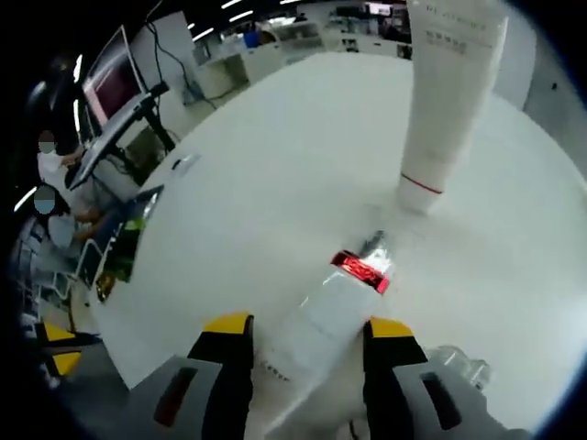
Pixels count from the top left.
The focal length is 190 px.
Work out how far pixel (426, 318) is from the camera's viewpoint. Use a full sentence.
Answer: The camera is separated from pixel (426, 318) by 112 millimeters.
Which is the closer of the two, pixel (265, 252) or pixel (201, 148)? Use a full sentence.
Answer: Depth-wise, of pixel (265, 252) and pixel (201, 148), the nearer is pixel (265, 252).
Depth reading at pixel (446, 350)? Use a full sentence.
Answer: The camera is separated from pixel (446, 350) by 92 millimeters.
Find the distance between pixel (226, 161) and the camera. Use a full sentence.
Answer: The depth at pixel (226, 161) is 236 millimeters.
Which is the more distant of pixel (299, 86) and pixel (350, 268)? Use a full sentence.
Answer: When pixel (299, 86) and pixel (350, 268) are compared by camera distance, the farther is pixel (299, 86).
Measure pixel (226, 161) to pixel (265, 252), straight line. Use a full sentence.
Answer: The 3D distance between pixel (226, 161) and pixel (265, 252) comes to 155 millimeters.
